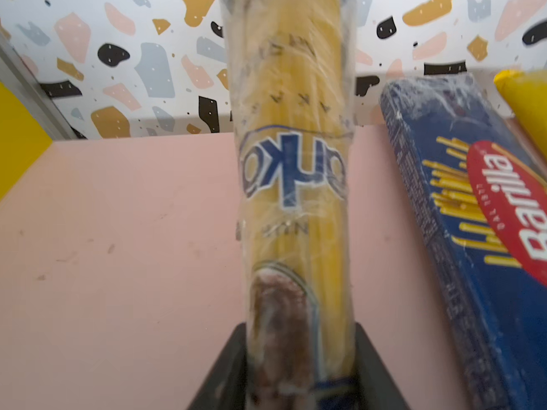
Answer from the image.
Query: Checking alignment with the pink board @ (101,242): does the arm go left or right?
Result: The answer is left.
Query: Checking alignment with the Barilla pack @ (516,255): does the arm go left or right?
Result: The answer is right.
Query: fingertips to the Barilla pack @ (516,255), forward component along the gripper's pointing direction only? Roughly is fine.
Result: Roughly 3cm.
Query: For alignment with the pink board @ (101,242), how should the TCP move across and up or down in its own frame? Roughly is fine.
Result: Move 13cm left and 3cm down.
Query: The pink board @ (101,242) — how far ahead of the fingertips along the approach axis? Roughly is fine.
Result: Estimated 9cm.
